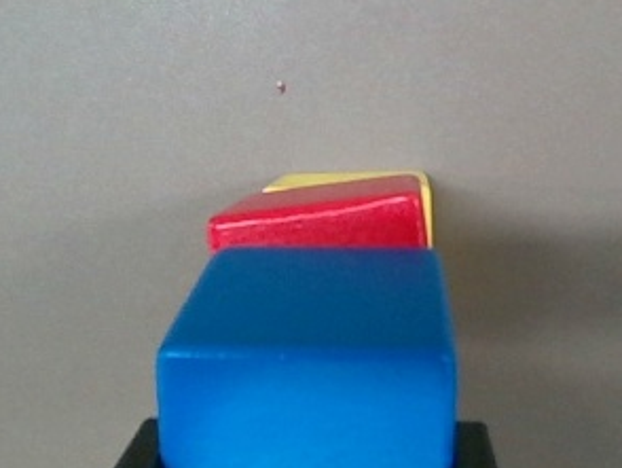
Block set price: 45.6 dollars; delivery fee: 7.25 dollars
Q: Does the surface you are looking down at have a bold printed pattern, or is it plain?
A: It is plain, apart from a tiny dark speck.
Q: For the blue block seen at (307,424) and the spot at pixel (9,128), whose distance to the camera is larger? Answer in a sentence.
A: Looking at the blue block seen at (307,424) and the spot at pixel (9,128), the one further back is the spot at pixel (9,128).
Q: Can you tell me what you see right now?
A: I see a blue block close to me, with a red block and a yellow block partly hidden beyond it, against a plain greyish surface.
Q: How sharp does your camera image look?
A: Slightly soft and grainy.
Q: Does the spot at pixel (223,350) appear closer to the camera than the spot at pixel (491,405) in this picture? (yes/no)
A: Yes.
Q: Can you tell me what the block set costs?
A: The block set costs 45.6 dollars.
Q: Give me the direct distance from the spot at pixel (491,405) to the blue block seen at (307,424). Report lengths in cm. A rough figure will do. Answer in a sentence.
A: A string stretched from the spot at pixel (491,405) to the blue block seen at (307,424) would measure 17 centimetres.
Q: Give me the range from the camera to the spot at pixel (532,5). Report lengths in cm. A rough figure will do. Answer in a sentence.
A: The depth of the spot at pixel (532,5) is 26 centimetres.
